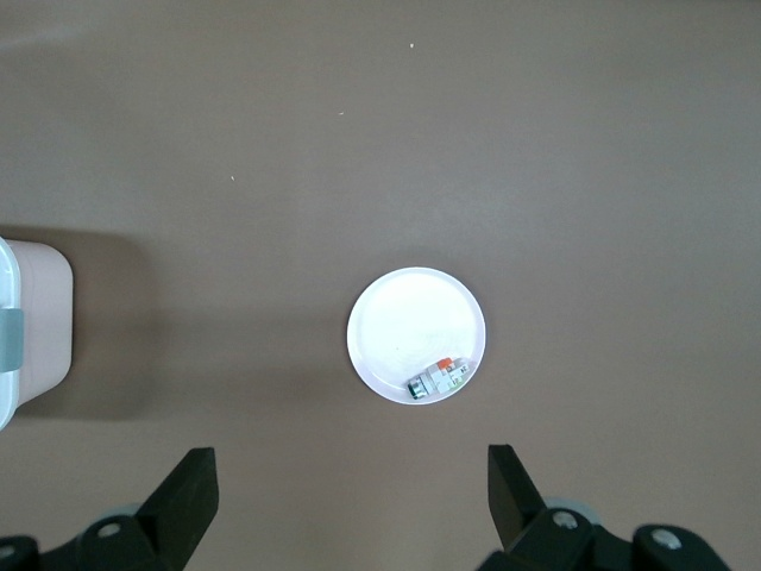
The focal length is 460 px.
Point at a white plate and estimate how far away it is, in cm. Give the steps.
Pixel: (416, 318)
Edge pixels: (347, 336), (485, 336)
Span in pixels = 485 − 347 = 138 px
Physical span ≈ 18.5 cm
Distance = focal length × physical span / span in pixels = 460 × 18.5 / 138 = 61.7 cm
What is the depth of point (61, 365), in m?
0.592
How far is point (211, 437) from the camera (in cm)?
63.5
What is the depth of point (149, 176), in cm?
61.0
